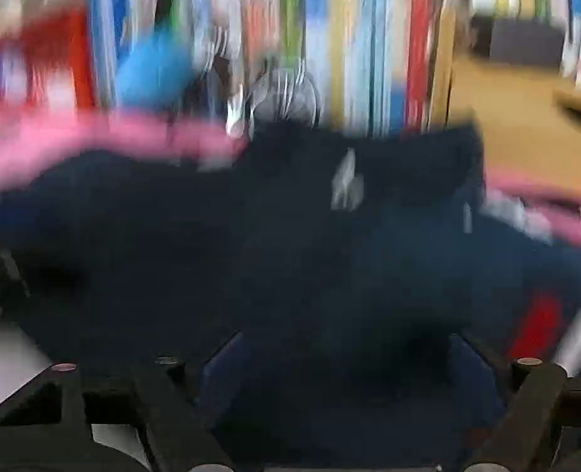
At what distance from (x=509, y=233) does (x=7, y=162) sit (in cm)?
47.5

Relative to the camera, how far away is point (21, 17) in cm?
37.1

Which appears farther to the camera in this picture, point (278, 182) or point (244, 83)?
point (244, 83)

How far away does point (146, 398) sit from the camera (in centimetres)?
8.0

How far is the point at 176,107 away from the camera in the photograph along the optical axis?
1.437ft

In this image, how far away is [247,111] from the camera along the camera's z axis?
429 mm

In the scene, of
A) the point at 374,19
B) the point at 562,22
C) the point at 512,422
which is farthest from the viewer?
the point at 374,19

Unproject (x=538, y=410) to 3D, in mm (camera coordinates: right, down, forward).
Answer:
(41, 30, 69)

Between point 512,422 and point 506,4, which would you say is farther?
point 506,4

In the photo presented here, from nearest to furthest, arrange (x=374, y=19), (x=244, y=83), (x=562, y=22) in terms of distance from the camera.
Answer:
(x=562, y=22), (x=374, y=19), (x=244, y=83)

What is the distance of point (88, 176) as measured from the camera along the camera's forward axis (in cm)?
33.2

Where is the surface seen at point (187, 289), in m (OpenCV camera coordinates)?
(-0.051, 0.026, 0.233)

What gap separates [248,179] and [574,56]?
0.844ft

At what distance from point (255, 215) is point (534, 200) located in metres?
0.197

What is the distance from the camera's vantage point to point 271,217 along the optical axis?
0.909ft

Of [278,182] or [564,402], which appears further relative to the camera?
[278,182]

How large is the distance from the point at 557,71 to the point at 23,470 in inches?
14.90

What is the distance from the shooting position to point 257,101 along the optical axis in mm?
428

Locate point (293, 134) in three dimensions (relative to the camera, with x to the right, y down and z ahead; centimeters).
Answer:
(0.2, -7.6, 35.7)

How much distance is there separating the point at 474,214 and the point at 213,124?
0.278m

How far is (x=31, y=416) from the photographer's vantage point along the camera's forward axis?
75 millimetres

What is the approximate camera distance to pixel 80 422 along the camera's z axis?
0.236 ft

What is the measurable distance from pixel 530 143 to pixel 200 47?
31.0cm
